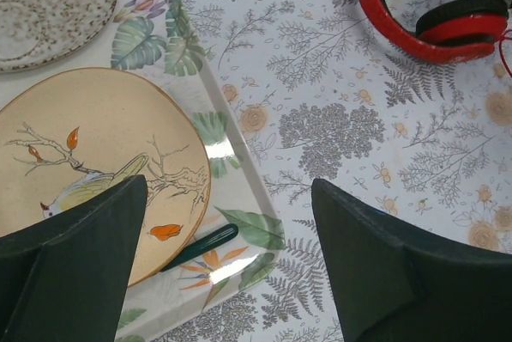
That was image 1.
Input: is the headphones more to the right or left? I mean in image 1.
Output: right
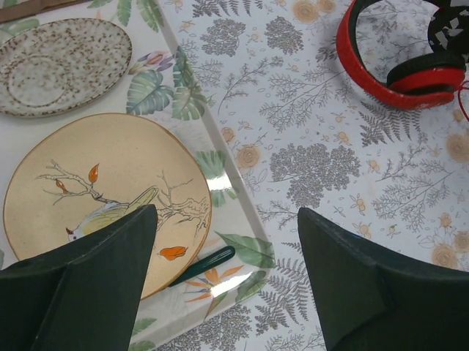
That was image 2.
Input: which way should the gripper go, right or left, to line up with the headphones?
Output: right
